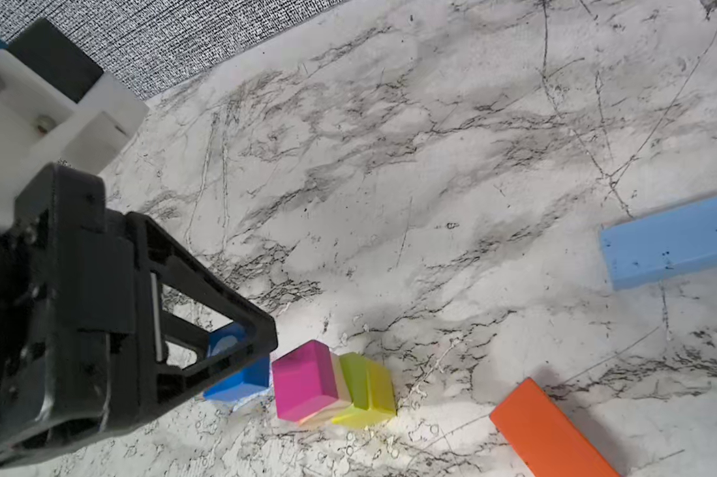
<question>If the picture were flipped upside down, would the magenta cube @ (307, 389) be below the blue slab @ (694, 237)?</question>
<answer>No</answer>
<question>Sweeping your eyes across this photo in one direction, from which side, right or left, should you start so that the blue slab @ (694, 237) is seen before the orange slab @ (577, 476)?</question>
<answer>Right</answer>
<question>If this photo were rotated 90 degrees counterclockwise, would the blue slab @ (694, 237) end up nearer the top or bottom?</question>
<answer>Top</answer>
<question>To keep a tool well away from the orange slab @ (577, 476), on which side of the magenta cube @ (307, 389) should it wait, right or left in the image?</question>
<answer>Left</answer>
